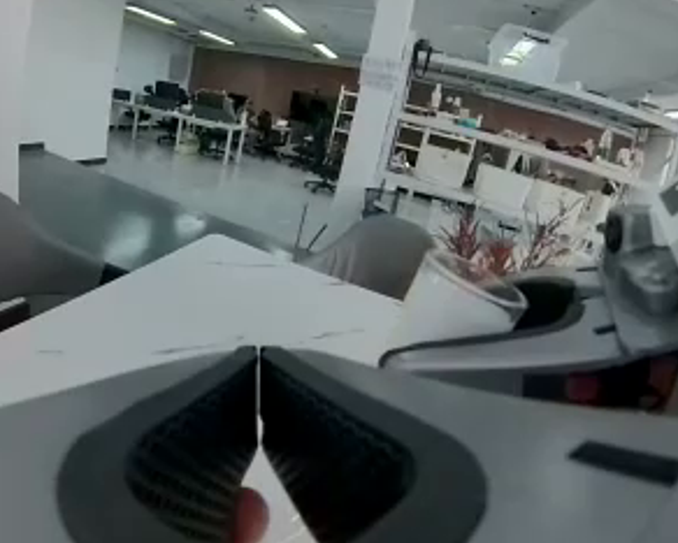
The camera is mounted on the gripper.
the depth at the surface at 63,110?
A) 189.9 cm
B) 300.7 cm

B) 300.7 cm

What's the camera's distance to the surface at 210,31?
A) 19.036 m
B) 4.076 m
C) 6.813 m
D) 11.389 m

B) 4.076 m

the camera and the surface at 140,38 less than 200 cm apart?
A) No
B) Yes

A) No

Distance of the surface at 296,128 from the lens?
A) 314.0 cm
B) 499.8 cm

B) 499.8 cm

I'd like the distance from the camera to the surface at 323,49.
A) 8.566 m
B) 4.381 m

B) 4.381 m

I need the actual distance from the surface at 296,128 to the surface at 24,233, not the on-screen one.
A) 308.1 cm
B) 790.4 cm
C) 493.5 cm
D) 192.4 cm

C) 493.5 cm

